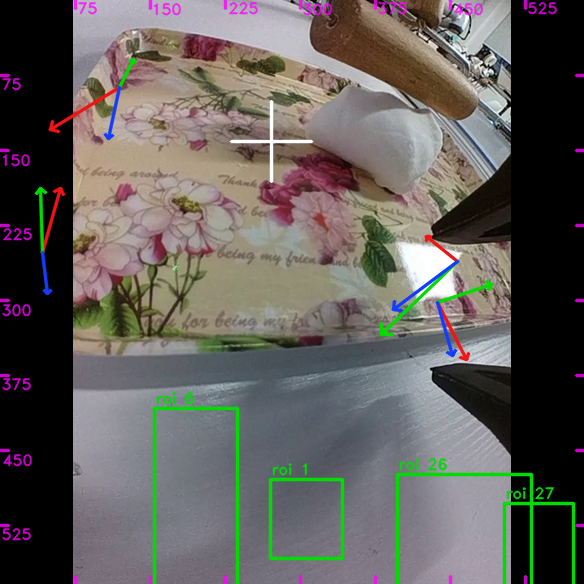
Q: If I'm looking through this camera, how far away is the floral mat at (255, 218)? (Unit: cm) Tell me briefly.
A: That's 11 cm.
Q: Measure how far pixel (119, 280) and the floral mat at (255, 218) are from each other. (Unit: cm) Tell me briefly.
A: About 5 cm.
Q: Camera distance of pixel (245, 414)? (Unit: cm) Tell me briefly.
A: About 8 cm from the camera.
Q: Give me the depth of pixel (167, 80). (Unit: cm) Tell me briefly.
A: 13 cm, roughly.
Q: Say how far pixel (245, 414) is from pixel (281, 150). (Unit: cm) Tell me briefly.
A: Straight line: 12 cm.
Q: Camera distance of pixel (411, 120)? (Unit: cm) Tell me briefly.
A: It's 12 cm away.
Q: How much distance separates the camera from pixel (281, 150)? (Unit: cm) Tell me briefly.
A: That's 14 cm.
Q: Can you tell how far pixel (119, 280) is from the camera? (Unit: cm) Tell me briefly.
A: It's roughly 8 cm from the lens.
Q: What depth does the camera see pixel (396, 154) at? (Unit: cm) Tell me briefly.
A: Close to 13 cm.
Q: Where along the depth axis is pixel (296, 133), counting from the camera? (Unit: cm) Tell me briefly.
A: Estimated at 15 cm.
